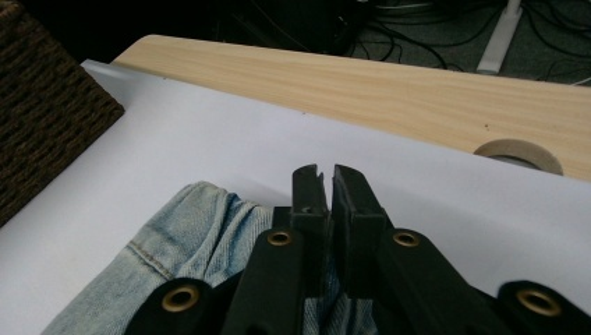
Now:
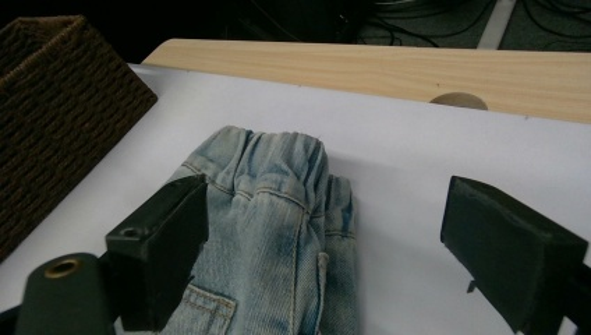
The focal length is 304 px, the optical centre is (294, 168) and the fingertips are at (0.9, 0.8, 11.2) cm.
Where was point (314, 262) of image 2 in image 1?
out of view
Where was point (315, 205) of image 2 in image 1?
out of view
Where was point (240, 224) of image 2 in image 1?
out of view
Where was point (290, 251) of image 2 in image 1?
out of view
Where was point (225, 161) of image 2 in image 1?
[192, 242]
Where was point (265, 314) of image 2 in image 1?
out of view
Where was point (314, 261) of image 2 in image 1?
out of view
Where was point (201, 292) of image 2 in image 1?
out of view
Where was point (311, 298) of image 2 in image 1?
out of view
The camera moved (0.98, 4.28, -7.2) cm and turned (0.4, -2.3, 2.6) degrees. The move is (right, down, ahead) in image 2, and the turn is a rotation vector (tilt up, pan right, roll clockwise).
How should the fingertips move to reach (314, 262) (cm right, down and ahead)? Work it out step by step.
Same point in image 1: out of view, so can't triangulate
Estimated depth ≈ 15.2 cm
Right of the camera = (x - centre x) × depth / focal length = (314 - 294) × 15.2 / 304 = 1.0 cm
Down from the camera = (y - centre y) × depth / focal length = (262 - 168) × 15.2 / 304 = 4.7 cm
From the fingertips = (right, down, depth) - fingertips = (1.0, 4.7, 15.2) - (0.9, 0.8, 11.2) = (0.1, 3.9, 4.0) cm
Would the fingertips close on that exact spot? no
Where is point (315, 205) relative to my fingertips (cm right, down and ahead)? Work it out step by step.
Same point in image 1: out of view, so can't triangulate
Estimated depth ≈ 17.6 cm
Right of the camera = (x - centre x) × depth / focal length = (315 - 294) × 17.6 / 304 = 1.2 cm
Down from the camera = (y - centre y) × depth / focal length = (205 - 168) × 17.6 / 304 = 2.1 cm
From the fingertips = (right, down, depth) - fingertips = (1.2, 2.1, 17.6) - (0.9, 0.8, 11.2) = (0.3, 1.3, 6.4) cm
Would the fingertips close on that exact spot? no
